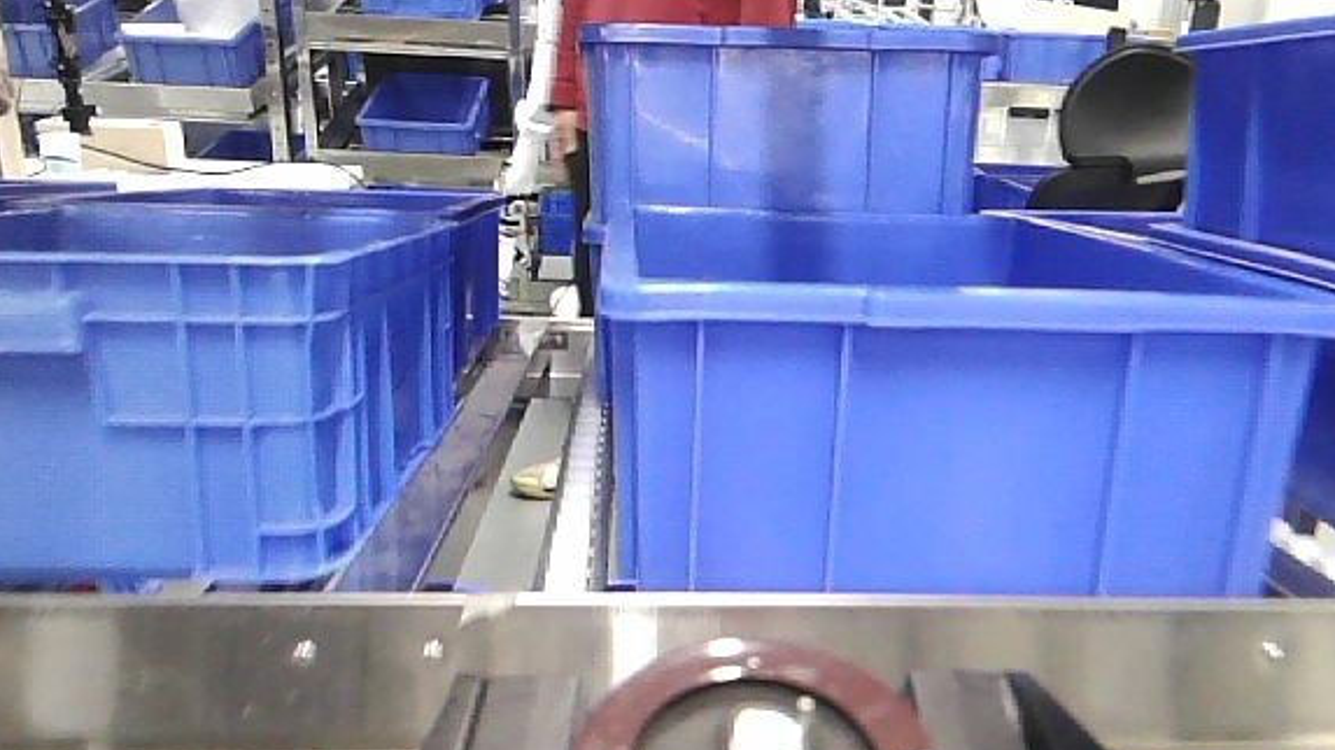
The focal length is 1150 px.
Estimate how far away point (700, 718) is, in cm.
9.7
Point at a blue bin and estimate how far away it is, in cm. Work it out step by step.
Position in the image: (1091, 394)
Edge pixels: (613, 397), (1301, 411)
Size in pixels = √((1301 − 613)² + (411 − 397)²) = 688 px
Actual size ≈ 33.5 cm
Distance = focal length × actual size ÷ size in pixels = 1150 × 33.5 ÷ 688 = 56.0 cm
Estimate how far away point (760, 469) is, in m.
0.55
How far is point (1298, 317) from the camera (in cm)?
53.8
